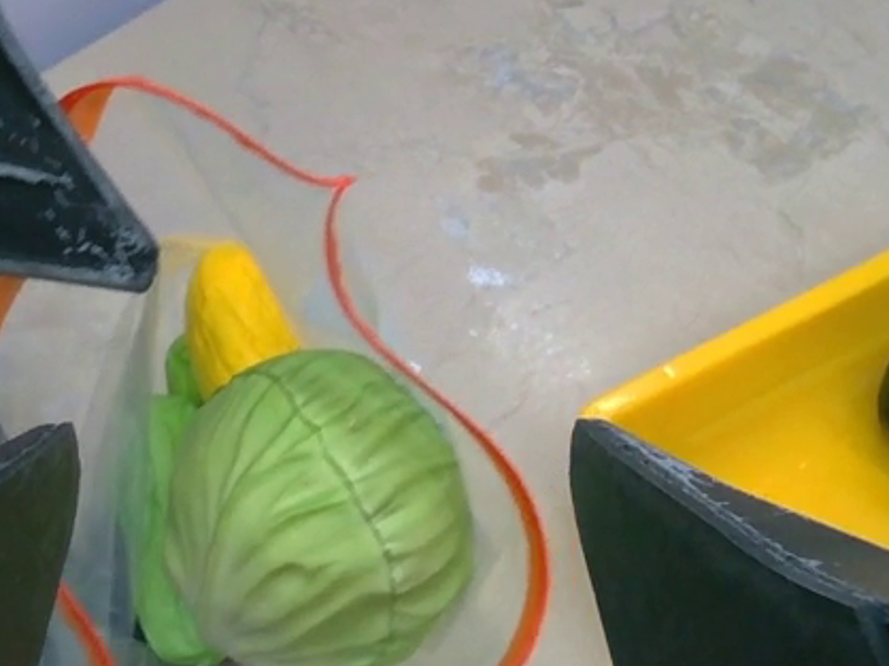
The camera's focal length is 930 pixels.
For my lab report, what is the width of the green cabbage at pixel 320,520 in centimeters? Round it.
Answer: roughly 9cm
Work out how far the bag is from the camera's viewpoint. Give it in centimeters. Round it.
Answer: roughly 55cm
